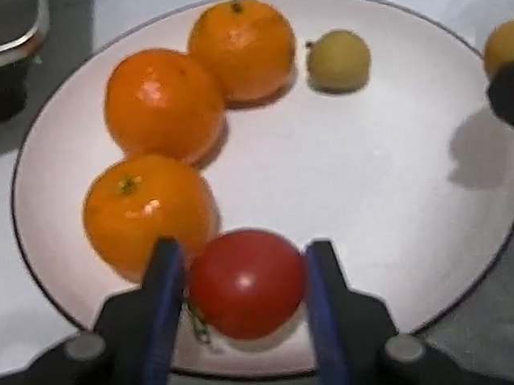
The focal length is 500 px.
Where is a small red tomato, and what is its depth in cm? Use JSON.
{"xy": [245, 286], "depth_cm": 10.5}
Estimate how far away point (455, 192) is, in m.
0.153
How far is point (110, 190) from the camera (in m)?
0.137
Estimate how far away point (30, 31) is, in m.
0.174
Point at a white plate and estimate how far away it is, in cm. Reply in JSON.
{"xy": [407, 173], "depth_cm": 16.9}
